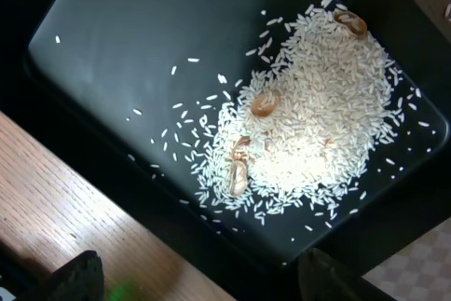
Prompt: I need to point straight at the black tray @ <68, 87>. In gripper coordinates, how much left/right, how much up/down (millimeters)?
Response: Left by 88 millimeters, up by 25 millimeters.

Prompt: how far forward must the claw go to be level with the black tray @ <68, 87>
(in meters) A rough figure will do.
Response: 0.14 meters.

